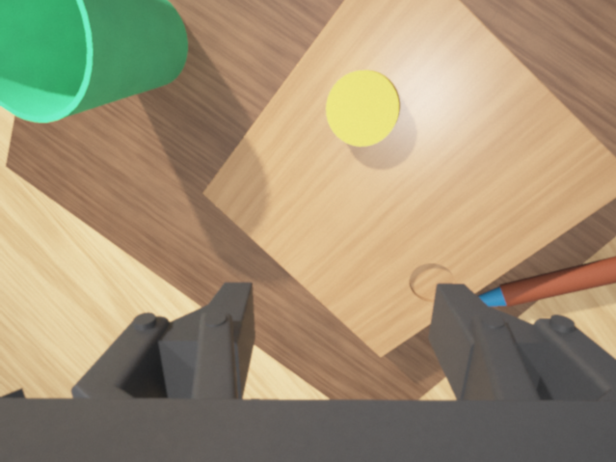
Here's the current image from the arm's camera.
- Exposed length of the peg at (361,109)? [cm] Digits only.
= 1.2
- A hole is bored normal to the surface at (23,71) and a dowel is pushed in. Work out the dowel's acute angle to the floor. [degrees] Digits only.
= 8
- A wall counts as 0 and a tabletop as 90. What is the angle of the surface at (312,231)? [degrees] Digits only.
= 90
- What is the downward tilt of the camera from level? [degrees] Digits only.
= 62
